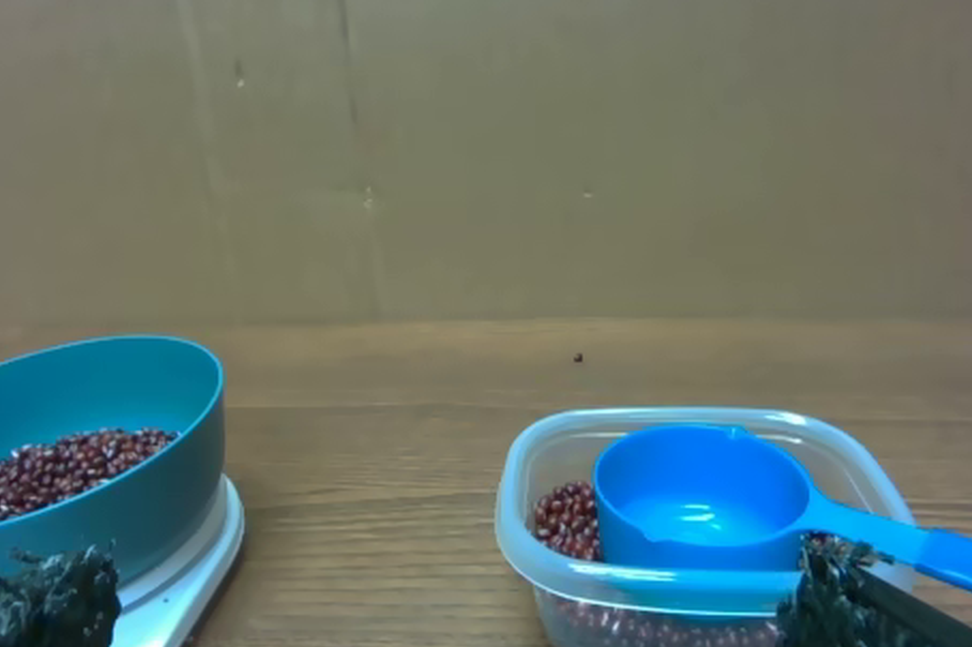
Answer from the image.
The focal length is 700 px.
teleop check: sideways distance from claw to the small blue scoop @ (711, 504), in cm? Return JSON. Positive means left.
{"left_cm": -11.4}
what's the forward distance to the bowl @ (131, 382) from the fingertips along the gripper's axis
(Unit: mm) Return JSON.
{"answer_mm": 276}
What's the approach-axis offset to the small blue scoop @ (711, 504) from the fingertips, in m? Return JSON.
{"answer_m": 0.185}
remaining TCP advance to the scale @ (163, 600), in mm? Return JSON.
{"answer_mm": 167}
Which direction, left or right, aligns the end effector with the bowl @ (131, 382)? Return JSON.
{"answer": "left"}
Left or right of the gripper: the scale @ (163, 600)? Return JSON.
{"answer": "left"}
